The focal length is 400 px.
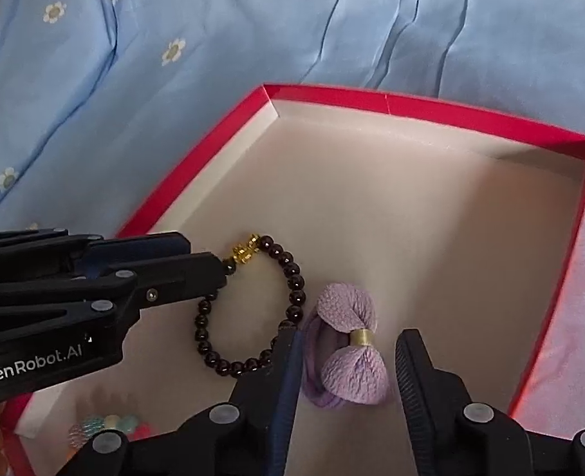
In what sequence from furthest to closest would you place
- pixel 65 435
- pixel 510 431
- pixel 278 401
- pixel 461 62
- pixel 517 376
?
pixel 461 62 → pixel 65 435 → pixel 517 376 → pixel 278 401 → pixel 510 431

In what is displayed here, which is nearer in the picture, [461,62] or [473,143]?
[473,143]

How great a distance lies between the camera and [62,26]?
0.57 meters

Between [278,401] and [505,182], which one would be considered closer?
[278,401]

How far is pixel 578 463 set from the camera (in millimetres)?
53

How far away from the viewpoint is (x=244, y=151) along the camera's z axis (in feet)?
0.86

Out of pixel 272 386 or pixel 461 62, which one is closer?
pixel 272 386

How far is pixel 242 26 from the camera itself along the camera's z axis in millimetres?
415

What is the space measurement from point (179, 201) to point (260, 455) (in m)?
0.19

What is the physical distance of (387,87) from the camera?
0.26 metres

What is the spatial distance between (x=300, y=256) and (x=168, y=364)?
8.4 centimetres

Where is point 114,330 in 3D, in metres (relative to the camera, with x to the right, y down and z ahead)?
(-0.054, 0.027, 0.108)

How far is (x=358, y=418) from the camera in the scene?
13.3 cm

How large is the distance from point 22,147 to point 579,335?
2.395ft

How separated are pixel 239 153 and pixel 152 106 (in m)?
0.22

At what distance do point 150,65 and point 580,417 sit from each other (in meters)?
0.60

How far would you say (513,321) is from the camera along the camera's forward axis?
129mm

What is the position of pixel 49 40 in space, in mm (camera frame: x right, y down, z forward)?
(-465, -357, 567)

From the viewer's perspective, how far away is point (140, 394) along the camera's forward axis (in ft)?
0.58

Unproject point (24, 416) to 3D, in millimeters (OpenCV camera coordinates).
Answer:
(-166, 105, 181)

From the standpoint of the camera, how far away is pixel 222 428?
75 mm

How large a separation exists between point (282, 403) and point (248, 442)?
0.047 feet

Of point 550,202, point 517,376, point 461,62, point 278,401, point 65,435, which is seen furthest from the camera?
point 461,62
